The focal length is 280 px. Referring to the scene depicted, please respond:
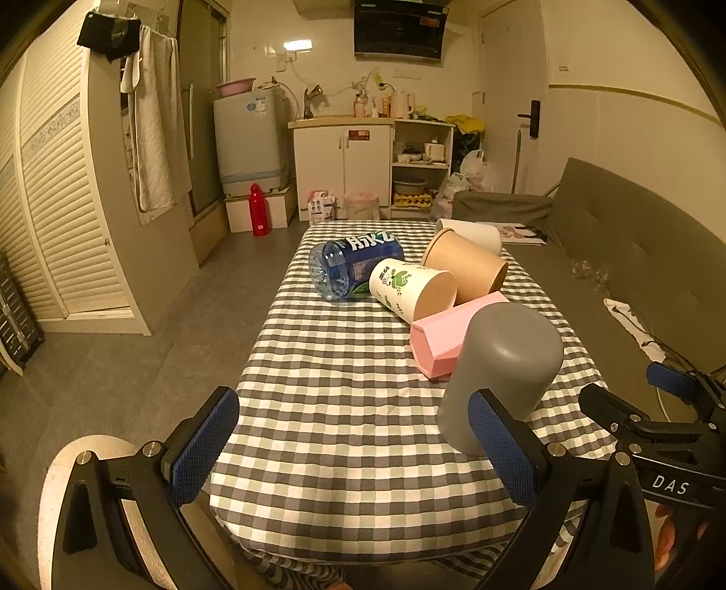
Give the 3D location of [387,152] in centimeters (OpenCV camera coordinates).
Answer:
(25.0, -114.2, 177.5)

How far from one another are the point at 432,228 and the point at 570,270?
0.735m

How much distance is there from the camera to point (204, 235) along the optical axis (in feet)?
5.255

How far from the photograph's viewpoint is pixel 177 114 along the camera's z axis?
3.165 feet

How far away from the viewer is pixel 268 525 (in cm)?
13.8

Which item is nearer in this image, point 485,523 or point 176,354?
point 485,523

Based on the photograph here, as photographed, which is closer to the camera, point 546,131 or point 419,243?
point 419,243

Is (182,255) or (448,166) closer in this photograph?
(182,255)

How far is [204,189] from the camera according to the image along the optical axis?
1579 millimetres

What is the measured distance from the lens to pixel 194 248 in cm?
148.7

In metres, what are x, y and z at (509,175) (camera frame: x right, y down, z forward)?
(1.091, -0.943, 1.559)

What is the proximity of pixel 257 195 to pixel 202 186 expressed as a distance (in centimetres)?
40.0

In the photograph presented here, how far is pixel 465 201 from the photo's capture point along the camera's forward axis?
1122mm

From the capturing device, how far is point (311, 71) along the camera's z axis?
1647 millimetres

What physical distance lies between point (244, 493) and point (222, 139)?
2.093 meters

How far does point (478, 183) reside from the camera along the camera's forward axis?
71.91 inches

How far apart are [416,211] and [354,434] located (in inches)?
83.88
